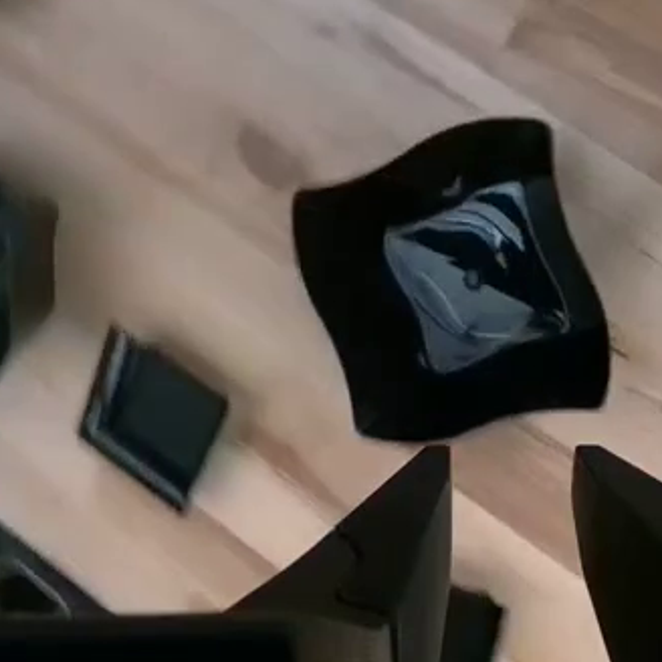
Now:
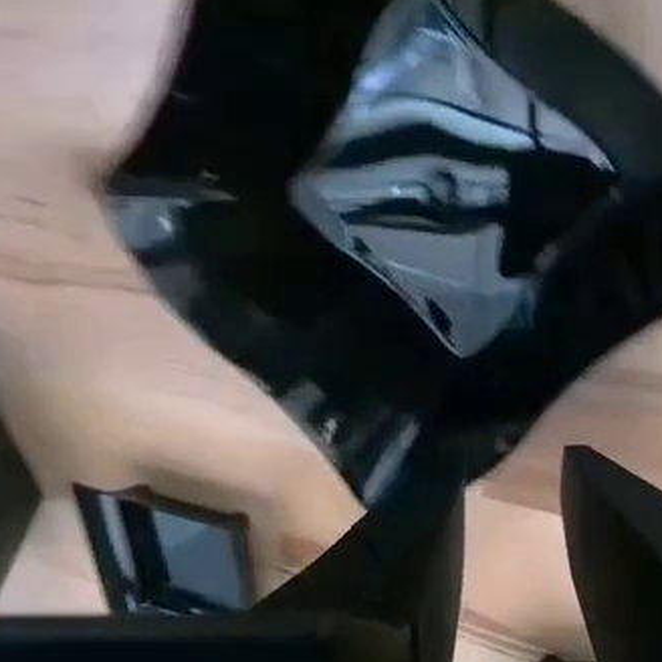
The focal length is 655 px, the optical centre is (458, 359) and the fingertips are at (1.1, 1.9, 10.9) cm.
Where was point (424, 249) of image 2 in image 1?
[440, 302]
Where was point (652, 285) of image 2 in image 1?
[559, 387]
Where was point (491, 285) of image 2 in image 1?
[468, 340]
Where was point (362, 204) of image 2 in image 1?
[418, 263]
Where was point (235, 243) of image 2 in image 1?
[339, 251]
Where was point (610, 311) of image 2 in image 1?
[532, 388]
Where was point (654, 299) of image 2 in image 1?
[558, 395]
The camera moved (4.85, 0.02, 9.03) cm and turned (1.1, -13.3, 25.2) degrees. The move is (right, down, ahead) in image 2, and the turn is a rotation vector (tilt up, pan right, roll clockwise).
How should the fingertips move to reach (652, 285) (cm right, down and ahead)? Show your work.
In image 1: (559, 387)
Lens distortion: small
Corrected for the turn = (559, 387) rotated by (-1.1, 13.3, -25.2) degrees = (724, 318)
Disparity in x = 724 − 652 = 72 px
Pixels from centre = 724 − 458 = 266 px
Depth = (focal length × move right − pixels from centre × move ahead) ÷ disparity = (655 × 4.85 − 266 × 9.03) ÷ 72 = (3176.75 − 2401.98) ÷ 72 = 774.77 ÷ 72 = 10.8 cm
Right of the camera = (x − centre x) × depth ÷ focal length = (652 − 458) × 10.8 ÷ 655 = 3.2 cm
Down from the camera = (y − centre y) × depth ÷ focal length = (285 − 359) × 10.8 ÷ 655 = -1.2 cm
From the fingertips = (right, down, depth) − fingertips = (3.2, -1.2, 10.8) − (1.1, 1.9, 10.9) = (2.1, -3.1, -0.1) cm
Would the fingertips close on that exact spot? no
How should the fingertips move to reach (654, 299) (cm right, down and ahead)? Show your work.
In image 1: (558, 395)
Lens distortion: small
Corrected for the turn = (558, 395) rotated by (-1.1, 13.3, -25.2) degrees = (727, 326)
Disparity in x = 727 − 654 = 73 px
Pixels from centre = 727 − 458 = 269 px
Depth = (focal length × move right − pixels from centre × move ahead) ÷ disparity = (655 × 4.85 − 269 × 9.03) ÷ 73 = (3176.75 − 2429.07) ÷ 73 = 747.68 ÷ 73 = 10.2 cm
Right of the camera = (x − centre x) × depth ÷ focal length = (654 − 458) × 10.2 ÷ 655 = 3.1 cm
Down from the camera = (y − centre y) × depth ÷ focal length = (299 − 359) × 10.2 ÷ 655 = -0.9 cm
From the fingertips = (right, down, depth) − fingertips = (3.1, -0.9, 10.2) − (1.1, 1.9, 10.9) = (2.0, -2.8, -0.7) cm
Would the fingertips close on that exact spot? no
